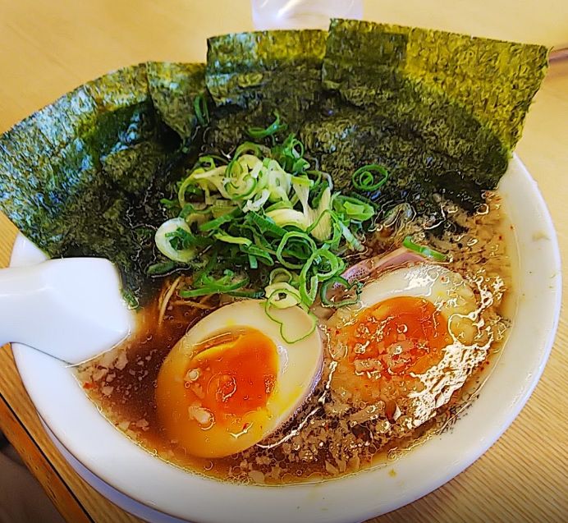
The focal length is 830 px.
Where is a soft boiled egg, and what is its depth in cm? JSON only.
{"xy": [236, 378], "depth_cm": 24.5}
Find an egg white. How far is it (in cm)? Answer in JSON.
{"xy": [286, 383], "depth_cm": 24.6}
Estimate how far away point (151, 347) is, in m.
0.263
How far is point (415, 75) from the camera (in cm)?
27.6
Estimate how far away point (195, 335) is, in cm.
25.9
